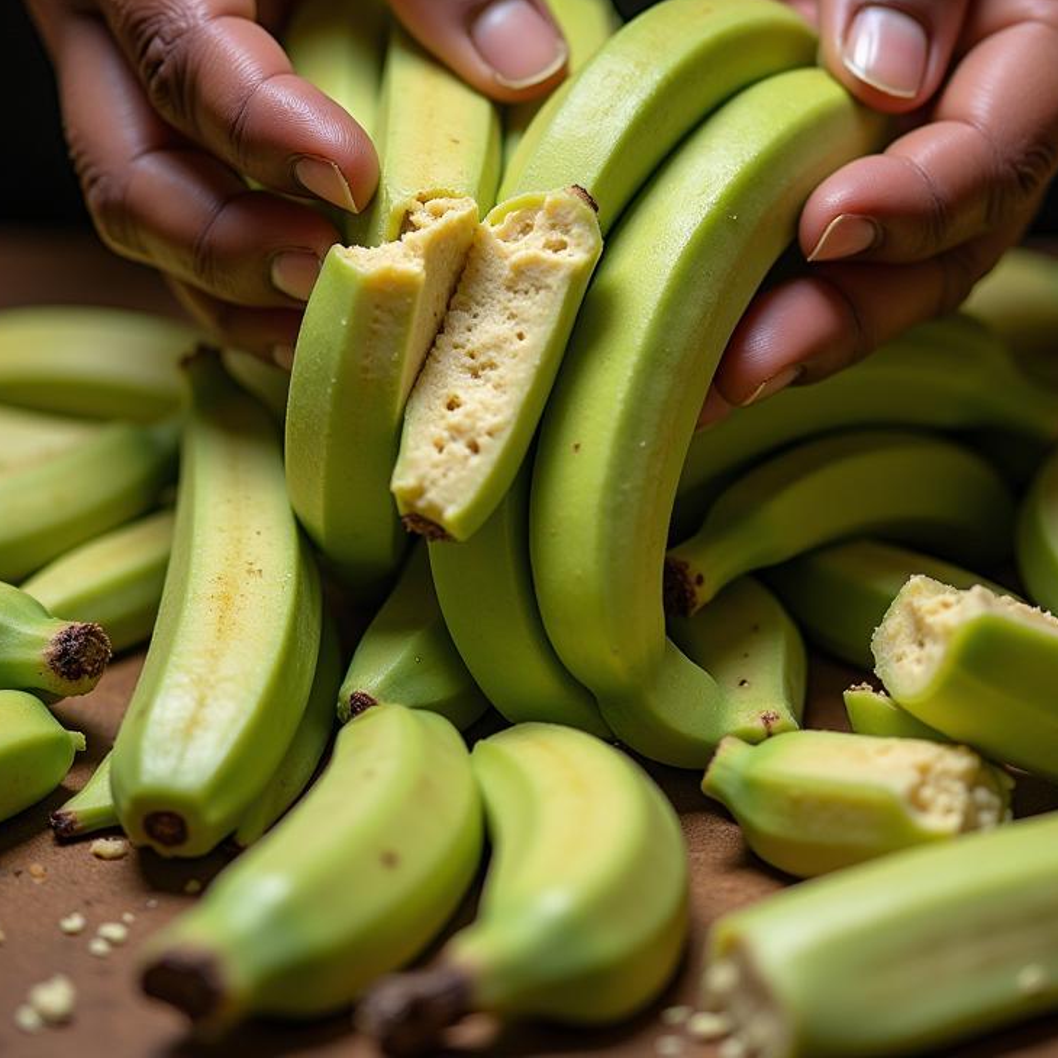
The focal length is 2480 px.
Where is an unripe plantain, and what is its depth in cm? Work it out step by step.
Position in the image: (219, 634)
Opposite edges: (189, 852), (251, 397)
Span in the image = sqrt((251 - 189)**2 + (852 - 397)**2) = 459 px
Actual span ~ 7.8 cm
Depth = focal length * actual span / span in the image = 2480 * 7.8 / 459 = 42.1 cm
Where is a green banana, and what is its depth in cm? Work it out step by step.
Position in the image: (661, 397)
Opposite edges: (590, 689), (745, 89)
Span in the image = sqrt((745 - 590)**2 + (689 - 89)**2) = 620 px
Actual span ~ 10.7 cm
Depth = focal length * actual span / span in the image = 2480 * 10.7 / 620 = 42.8 cm
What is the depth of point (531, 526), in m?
0.427
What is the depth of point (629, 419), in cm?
42.0
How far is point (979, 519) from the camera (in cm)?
50.2
